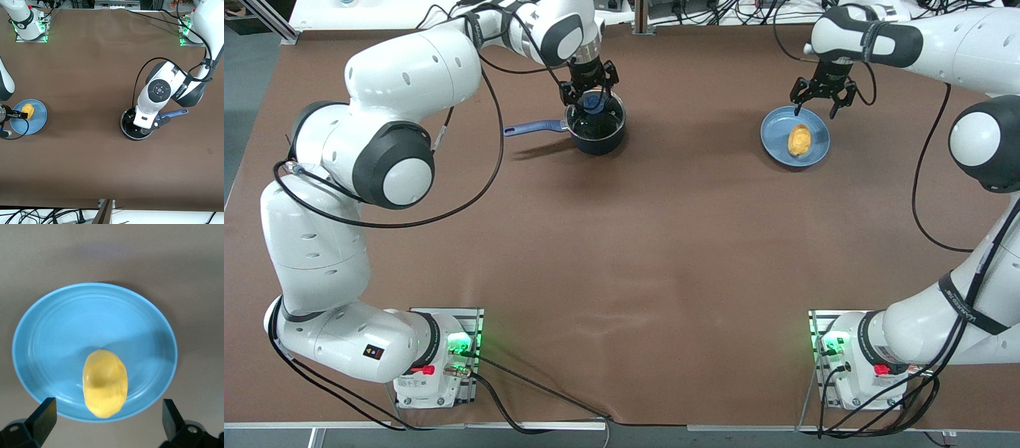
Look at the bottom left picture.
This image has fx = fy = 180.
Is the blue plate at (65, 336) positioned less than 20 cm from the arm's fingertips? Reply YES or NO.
YES
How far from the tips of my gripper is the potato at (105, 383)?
Around 1.4 in, I'd say.
